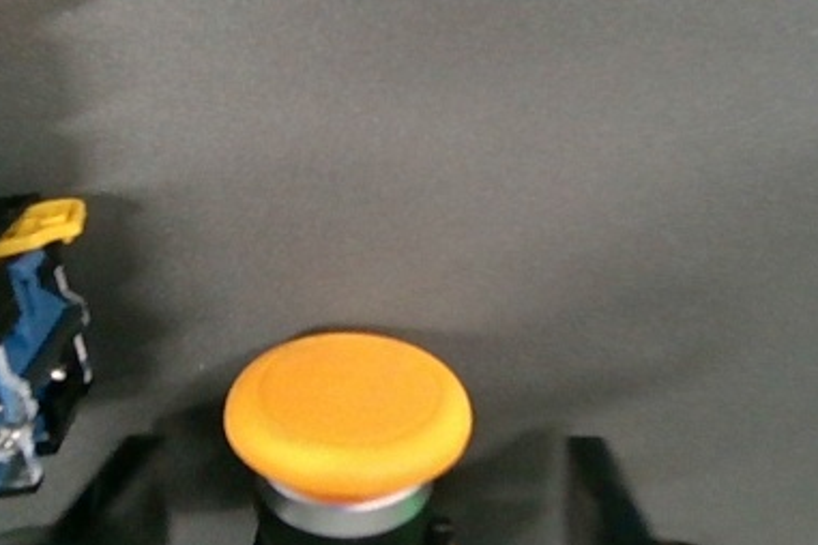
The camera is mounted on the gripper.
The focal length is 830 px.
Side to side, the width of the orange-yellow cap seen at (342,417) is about 3.8 centimeters.
